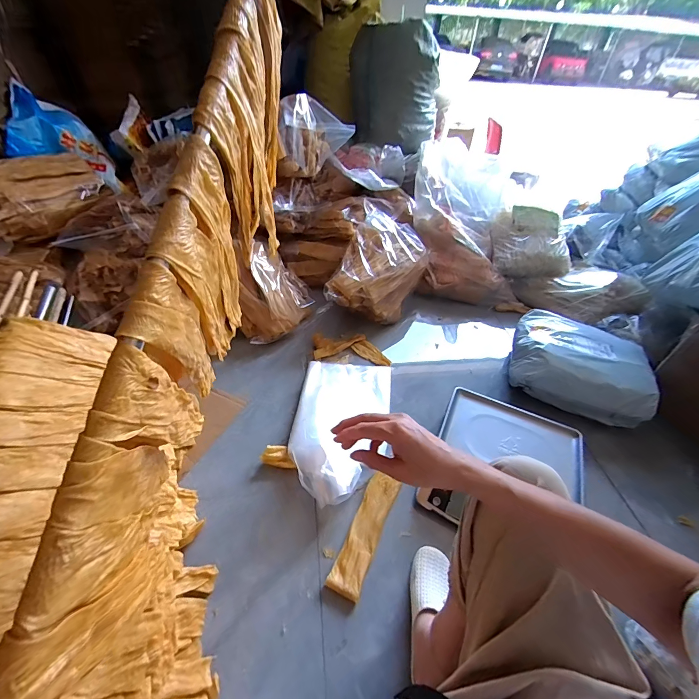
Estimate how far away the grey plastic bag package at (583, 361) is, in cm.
108.7
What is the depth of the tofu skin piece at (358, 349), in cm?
121.6
